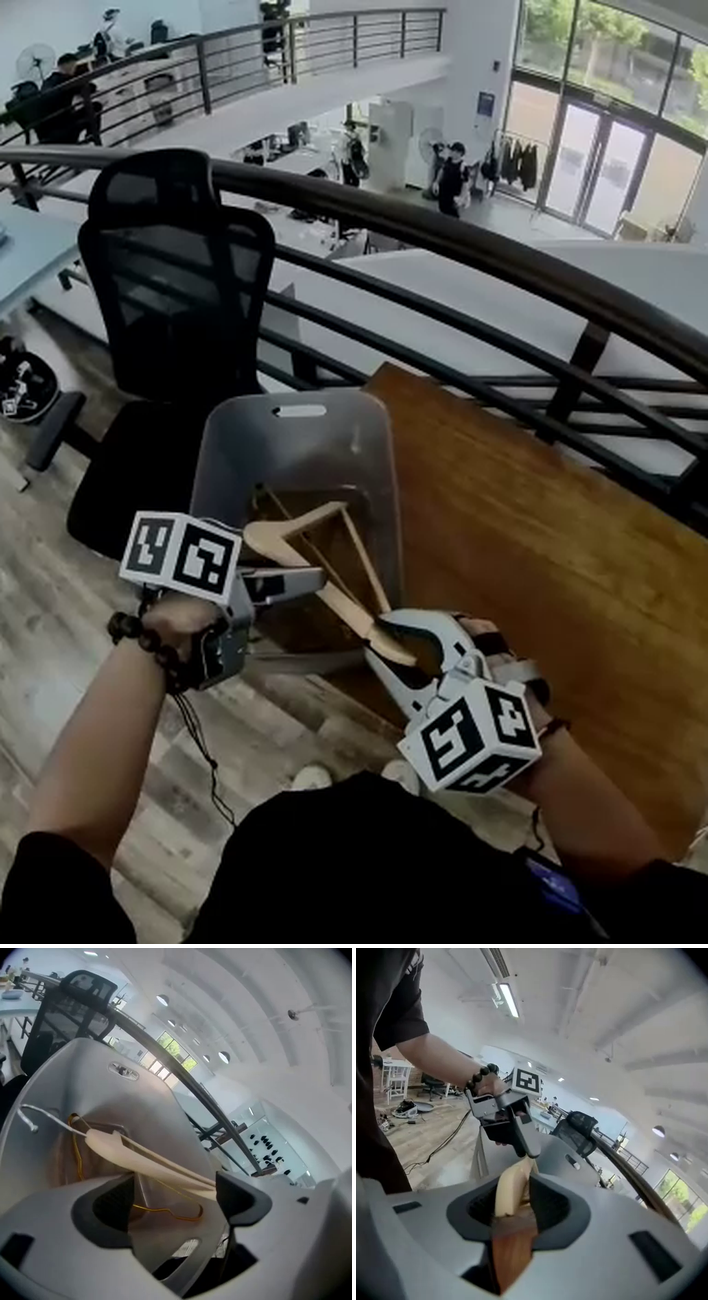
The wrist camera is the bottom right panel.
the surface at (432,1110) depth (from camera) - 148 cm
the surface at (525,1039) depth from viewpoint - 301 cm
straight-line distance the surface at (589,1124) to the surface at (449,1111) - 244 cm
